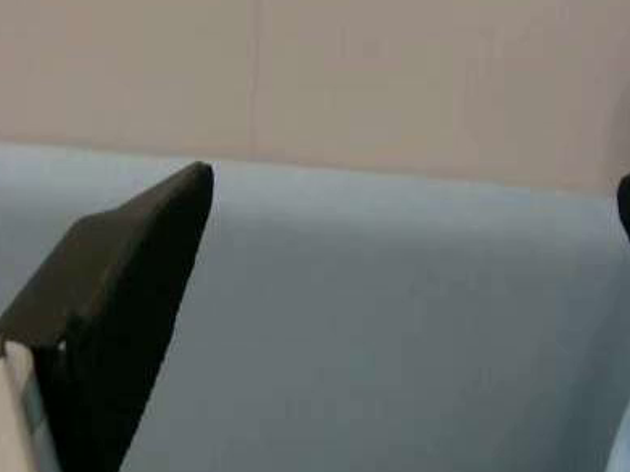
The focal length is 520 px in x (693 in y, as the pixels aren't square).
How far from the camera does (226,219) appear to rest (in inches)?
24.37

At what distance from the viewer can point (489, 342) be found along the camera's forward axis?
666 mm

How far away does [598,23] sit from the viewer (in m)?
0.677

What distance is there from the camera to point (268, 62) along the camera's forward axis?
0.671m

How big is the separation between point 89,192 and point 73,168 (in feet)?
0.106

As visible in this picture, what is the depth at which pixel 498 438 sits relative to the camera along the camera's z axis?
0.699 m

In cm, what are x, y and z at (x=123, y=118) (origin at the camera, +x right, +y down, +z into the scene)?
(-23.8, -11.2, 67.7)

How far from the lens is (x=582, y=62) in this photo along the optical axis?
0.690 metres

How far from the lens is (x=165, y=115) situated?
0.679m

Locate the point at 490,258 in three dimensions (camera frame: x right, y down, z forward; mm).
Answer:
(225, 22, 647)

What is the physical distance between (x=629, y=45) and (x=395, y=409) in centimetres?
50.6

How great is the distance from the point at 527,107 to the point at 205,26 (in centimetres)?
44.2

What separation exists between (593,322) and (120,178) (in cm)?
61.4

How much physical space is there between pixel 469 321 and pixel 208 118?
1.277 ft

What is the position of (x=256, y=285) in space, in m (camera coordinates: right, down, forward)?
(-0.066, 0.043, 0.634)

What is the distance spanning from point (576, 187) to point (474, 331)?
24.4 centimetres

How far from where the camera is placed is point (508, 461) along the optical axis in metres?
0.708

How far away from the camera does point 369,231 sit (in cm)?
63.7
